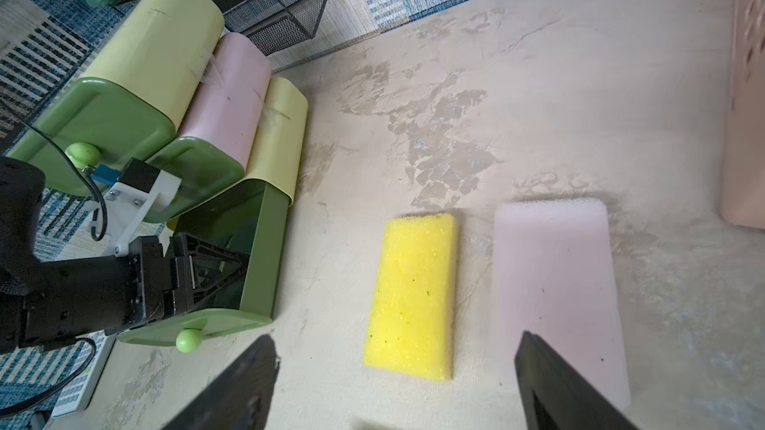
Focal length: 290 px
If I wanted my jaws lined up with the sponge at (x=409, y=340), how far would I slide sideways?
8 mm right.
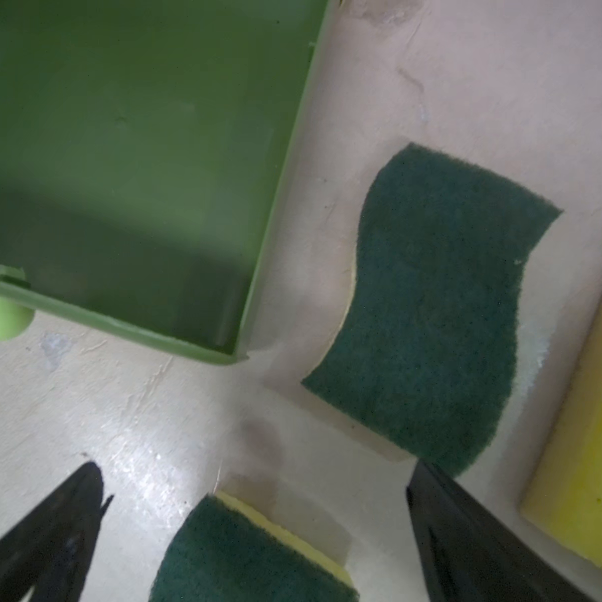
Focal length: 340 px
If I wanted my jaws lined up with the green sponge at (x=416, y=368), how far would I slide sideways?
60 mm right.
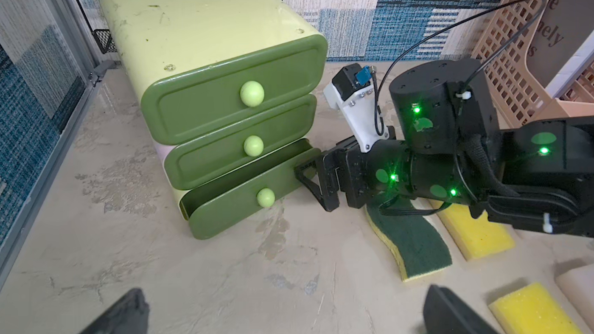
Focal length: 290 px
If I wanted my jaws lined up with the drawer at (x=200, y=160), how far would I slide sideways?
99 mm left.
